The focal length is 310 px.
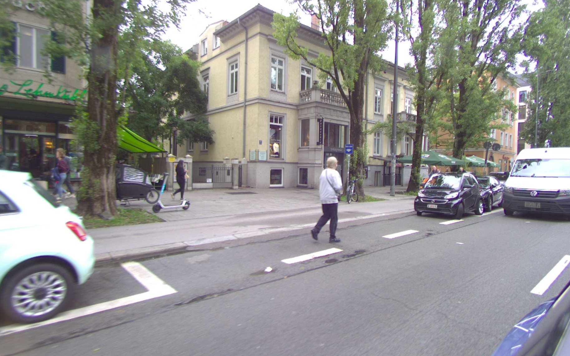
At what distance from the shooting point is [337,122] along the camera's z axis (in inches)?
865

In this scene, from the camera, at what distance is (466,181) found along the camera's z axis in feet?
38.6

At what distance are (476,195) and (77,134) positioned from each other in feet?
41.9

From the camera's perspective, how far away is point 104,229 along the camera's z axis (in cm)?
691

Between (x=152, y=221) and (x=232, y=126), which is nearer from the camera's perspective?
(x=152, y=221)

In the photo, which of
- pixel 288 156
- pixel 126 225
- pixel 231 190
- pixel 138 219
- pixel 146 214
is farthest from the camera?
pixel 288 156

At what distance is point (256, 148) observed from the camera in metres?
19.5

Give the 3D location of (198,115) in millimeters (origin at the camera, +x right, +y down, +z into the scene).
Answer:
(-7156, -4967, 25426)

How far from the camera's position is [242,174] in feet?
65.7

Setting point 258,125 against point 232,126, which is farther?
point 232,126

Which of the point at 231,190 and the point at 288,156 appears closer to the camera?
the point at 231,190

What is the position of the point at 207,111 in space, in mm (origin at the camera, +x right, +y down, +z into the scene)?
(-6128, -5068, 24205)

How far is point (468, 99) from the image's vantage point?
23.2 m

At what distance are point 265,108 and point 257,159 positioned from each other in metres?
3.17

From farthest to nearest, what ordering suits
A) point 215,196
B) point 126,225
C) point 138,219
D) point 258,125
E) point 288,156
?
point 288,156
point 258,125
point 215,196
point 138,219
point 126,225

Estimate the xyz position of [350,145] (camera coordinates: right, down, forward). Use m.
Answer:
(2.94, -1.44, 14.06)

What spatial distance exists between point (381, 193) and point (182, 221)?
13581 millimetres

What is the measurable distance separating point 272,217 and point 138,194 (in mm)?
4716

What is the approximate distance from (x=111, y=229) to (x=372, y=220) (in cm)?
712

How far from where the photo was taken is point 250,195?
1519 centimetres

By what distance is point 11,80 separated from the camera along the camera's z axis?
1149 centimetres

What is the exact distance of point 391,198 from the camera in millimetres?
16059

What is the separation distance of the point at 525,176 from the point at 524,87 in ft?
230
